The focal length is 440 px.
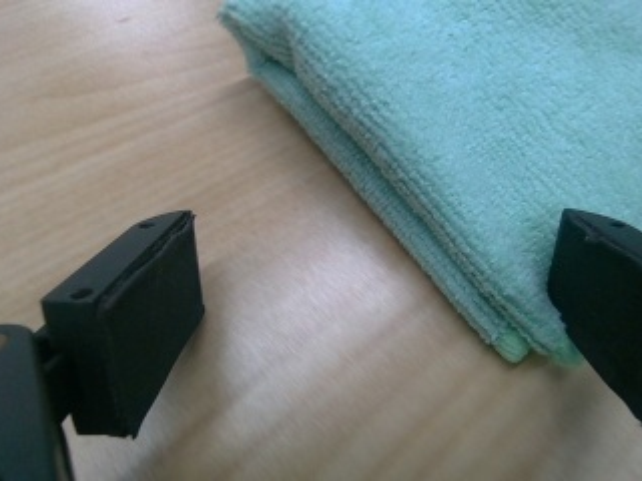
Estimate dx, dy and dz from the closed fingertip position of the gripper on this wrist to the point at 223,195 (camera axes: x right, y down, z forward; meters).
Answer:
(-0.042, -0.014, 0.006)

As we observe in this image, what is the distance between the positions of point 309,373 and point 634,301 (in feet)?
0.210

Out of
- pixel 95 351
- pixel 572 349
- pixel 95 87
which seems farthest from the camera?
pixel 95 87

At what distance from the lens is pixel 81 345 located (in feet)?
0.213

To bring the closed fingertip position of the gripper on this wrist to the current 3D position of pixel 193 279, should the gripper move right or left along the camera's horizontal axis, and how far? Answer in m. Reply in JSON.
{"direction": "left", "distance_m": 0.042}

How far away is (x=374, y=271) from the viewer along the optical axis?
0.352 ft

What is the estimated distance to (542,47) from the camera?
0.363ft

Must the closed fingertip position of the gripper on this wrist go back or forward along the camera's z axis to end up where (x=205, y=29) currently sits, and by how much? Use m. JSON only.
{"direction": "forward", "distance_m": 0.036}

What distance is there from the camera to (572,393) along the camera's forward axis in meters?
0.094

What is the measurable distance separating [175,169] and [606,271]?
0.344ft

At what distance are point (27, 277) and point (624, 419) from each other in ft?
0.463

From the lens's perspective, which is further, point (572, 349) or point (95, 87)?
point (95, 87)

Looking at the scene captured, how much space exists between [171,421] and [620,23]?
152mm

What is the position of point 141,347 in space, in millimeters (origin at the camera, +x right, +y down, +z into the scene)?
(-29, 17, 72)

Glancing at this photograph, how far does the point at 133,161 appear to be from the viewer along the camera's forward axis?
0.401 feet

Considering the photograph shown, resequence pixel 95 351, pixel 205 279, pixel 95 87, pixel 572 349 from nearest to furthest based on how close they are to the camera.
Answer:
pixel 95 351, pixel 572 349, pixel 205 279, pixel 95 87

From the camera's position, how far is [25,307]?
0.104m

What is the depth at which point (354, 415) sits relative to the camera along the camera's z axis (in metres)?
0.093

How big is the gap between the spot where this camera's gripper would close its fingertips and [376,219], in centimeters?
0.8

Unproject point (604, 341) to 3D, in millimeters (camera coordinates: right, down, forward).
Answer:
(51, 18, 75)

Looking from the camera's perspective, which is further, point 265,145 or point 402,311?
point 265,145

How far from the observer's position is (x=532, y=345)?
0.298 feet

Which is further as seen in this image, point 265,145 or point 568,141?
point 265,145

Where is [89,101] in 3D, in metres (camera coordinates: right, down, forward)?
(-0.068, -0.041, 0.132)

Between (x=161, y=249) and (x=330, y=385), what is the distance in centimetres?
4.6

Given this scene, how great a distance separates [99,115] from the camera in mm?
130

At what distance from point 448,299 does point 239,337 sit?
0.160ft
